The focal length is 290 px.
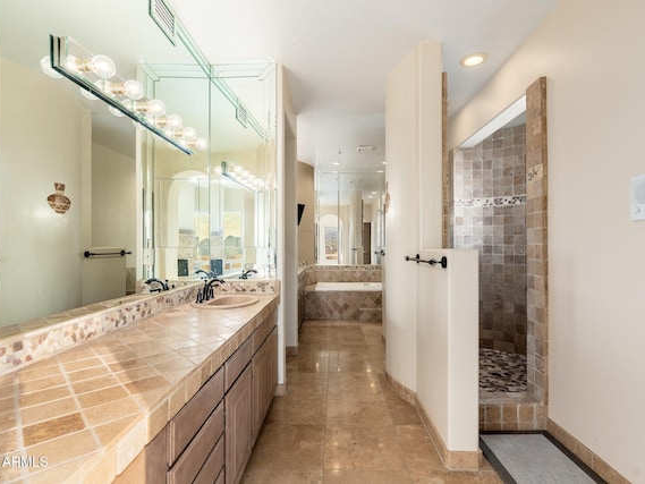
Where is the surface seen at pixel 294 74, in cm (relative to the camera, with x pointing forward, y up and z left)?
(260, 152, 25)

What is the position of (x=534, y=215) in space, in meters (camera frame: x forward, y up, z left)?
(1.99, 0.18, -1.49)

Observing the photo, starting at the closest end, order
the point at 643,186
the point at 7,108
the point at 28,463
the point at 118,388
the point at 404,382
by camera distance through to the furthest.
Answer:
the point at 28,463, the point at 118,388, the point at 7,108, the point at 643,186, the point at 404,382

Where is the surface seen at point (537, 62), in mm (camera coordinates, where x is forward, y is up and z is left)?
(1985, 1258, -1516)

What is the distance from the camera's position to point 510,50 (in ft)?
7.27

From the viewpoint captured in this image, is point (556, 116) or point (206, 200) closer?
point (556, 116)

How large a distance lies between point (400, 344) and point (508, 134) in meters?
2.71

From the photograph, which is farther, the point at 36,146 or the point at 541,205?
the point at 541,205

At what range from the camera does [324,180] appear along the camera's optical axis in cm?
594

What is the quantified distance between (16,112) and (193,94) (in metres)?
1.44

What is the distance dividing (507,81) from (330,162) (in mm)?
3303

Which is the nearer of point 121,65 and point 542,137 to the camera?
point 121,65

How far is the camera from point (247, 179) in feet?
9.05

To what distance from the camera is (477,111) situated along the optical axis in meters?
2.83

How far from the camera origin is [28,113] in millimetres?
1094

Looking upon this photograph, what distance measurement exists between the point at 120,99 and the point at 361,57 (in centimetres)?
176

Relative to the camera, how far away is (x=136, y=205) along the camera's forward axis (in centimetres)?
167

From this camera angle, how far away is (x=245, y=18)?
1954 mm

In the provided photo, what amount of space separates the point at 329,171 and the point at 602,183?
465 cm

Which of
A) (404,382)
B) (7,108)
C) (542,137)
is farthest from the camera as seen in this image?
(404,382)

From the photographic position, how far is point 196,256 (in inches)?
91.6

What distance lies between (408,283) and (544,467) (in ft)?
4.27

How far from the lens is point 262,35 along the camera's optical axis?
2114 mm
